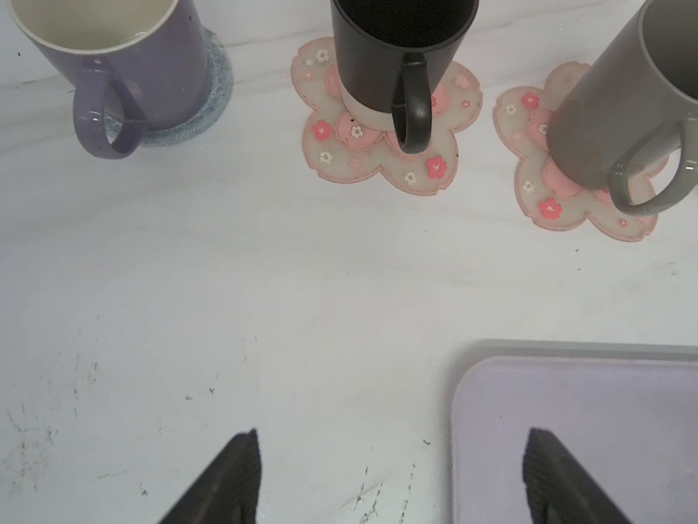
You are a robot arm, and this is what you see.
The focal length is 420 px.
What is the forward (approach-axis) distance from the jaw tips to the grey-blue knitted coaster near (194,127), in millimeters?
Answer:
237
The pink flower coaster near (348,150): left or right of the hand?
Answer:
left
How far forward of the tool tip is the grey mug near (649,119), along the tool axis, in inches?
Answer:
7.5
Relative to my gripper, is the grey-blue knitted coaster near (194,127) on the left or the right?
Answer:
left
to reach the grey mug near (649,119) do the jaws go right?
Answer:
Yes.
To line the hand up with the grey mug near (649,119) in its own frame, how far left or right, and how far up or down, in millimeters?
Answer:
153 to the right; 23 up
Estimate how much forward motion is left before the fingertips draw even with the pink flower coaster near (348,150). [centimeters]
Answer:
24.2
